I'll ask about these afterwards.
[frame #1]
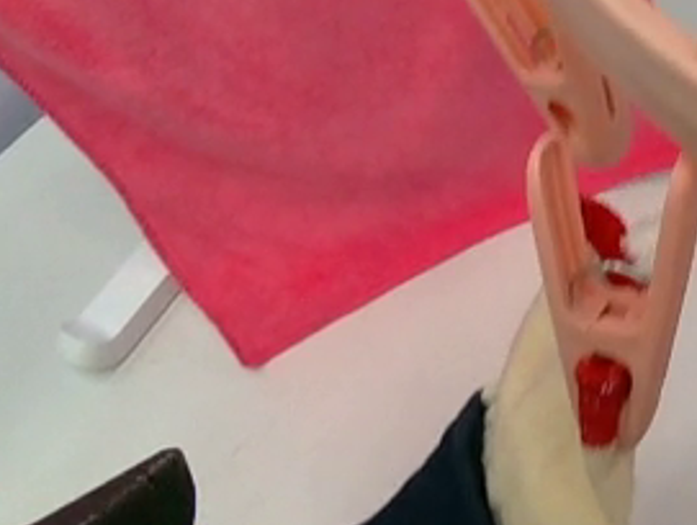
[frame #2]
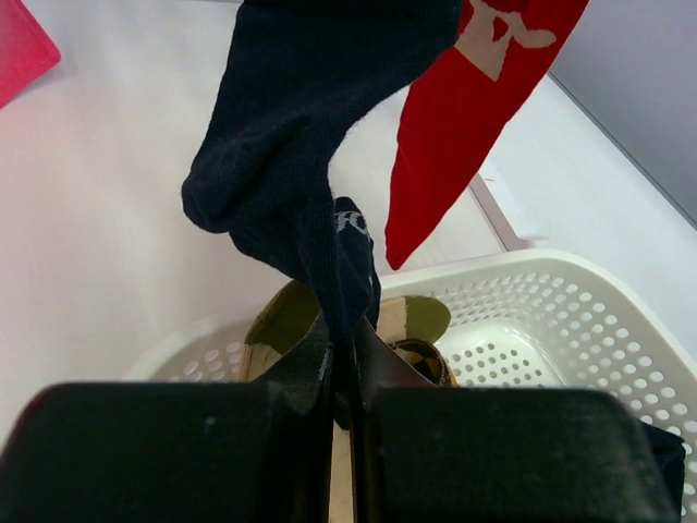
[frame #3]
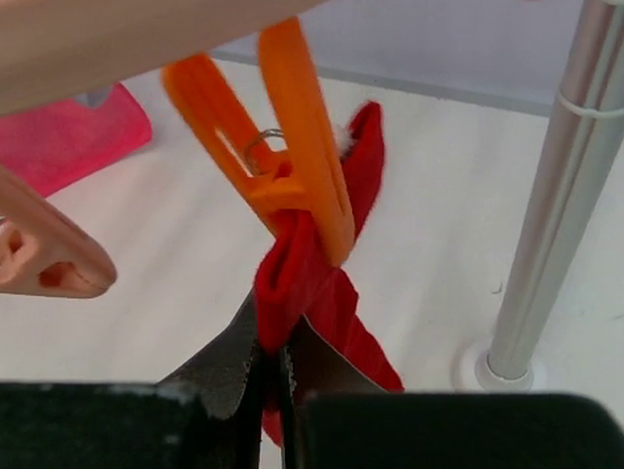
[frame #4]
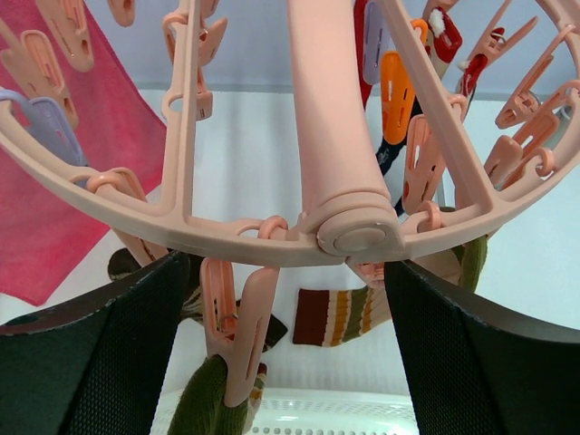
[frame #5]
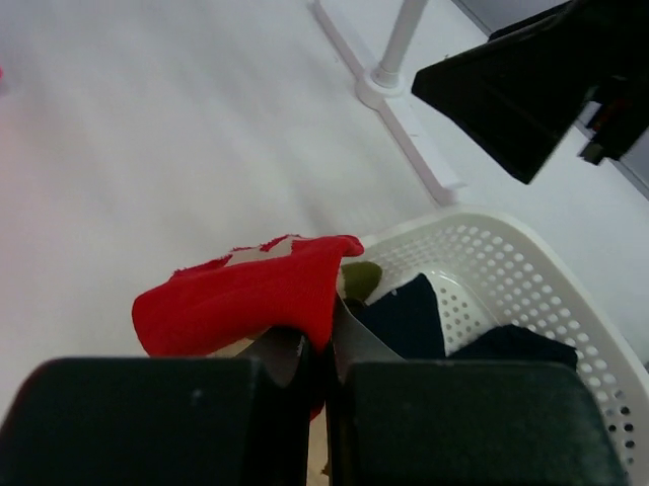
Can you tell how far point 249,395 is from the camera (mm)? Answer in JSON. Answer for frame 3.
{"value_mm": 75}
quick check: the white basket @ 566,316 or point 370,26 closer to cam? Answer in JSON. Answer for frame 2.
{"value": "point 370,26"}
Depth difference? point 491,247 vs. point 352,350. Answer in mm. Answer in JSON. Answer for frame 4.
{"value_mm": 73}
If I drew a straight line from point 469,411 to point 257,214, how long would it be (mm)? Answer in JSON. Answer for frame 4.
{"value_mm": 445}
